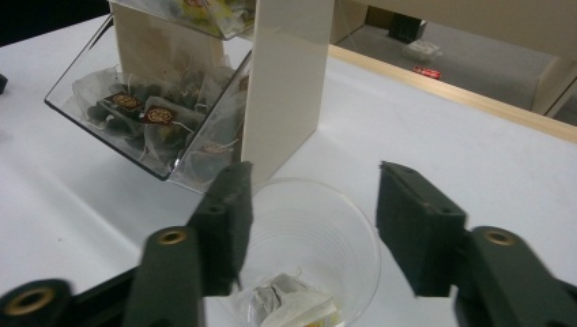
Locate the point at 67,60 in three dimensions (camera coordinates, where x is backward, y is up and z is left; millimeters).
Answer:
(-386, 135, 290)

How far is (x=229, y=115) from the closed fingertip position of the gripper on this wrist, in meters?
0.10

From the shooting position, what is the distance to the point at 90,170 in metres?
0.26

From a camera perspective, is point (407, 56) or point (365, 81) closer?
point (365, 81)

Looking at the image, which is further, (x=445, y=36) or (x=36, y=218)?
(x=445, y=36)

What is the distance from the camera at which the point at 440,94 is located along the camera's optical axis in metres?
0.39

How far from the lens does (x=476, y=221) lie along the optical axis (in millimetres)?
239

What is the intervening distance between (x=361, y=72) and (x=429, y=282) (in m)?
0.35

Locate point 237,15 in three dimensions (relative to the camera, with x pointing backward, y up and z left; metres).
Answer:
(-0.154, 0.077, 0.026)

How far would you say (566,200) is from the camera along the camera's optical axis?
0.846 feet

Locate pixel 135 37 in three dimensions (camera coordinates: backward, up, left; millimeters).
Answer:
(-233, 99, 121)

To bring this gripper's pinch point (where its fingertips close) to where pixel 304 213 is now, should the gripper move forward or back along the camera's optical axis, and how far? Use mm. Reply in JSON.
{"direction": "forward", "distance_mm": 47}

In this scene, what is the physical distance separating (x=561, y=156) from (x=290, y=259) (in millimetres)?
298

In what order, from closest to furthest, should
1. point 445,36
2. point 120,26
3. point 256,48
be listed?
1. point 256,48
2. point 120,26
3. point 445,36

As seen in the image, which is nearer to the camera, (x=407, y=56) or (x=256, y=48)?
(x=256, y=48)

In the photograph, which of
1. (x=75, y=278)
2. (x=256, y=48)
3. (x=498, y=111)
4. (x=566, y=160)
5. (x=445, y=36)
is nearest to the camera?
(x=256, y=48)

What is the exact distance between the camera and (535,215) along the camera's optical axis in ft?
0.81

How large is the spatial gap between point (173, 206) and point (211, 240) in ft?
0.60

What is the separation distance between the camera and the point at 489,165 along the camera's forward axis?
0.28m

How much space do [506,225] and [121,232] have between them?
0.30 metres

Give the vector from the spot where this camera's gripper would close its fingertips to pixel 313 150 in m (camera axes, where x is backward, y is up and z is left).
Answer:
(-0.175, 0.019, -0.016)

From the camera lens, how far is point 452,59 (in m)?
1.81

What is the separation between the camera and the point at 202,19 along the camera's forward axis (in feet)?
0.49

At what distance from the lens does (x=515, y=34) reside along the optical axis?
1222 millimetres

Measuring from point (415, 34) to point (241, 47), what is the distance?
204.0 centimetres

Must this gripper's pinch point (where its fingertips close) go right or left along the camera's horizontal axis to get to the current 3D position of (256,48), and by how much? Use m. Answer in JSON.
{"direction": "left", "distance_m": 0.027}

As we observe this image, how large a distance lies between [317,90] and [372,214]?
11.7 centimetres
